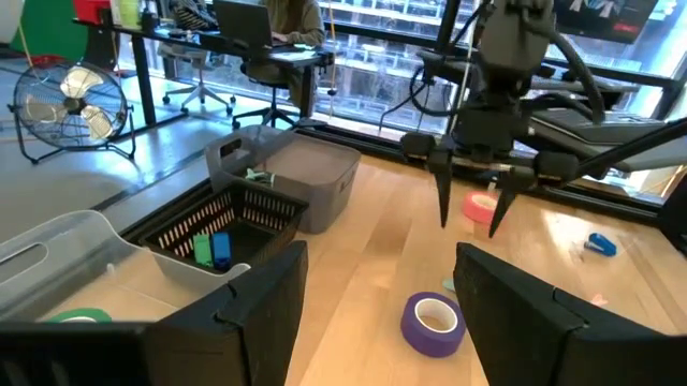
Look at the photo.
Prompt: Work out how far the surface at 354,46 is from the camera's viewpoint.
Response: roughly 10.3 feet

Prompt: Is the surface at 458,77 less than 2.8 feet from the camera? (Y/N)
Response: N

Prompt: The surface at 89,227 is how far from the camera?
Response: roughly 1.1 feet

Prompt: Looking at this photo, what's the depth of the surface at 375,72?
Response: roughly 10.5 feet

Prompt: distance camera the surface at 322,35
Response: roughly 7.9 feet

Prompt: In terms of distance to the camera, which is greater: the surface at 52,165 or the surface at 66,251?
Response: the surface at 52,165

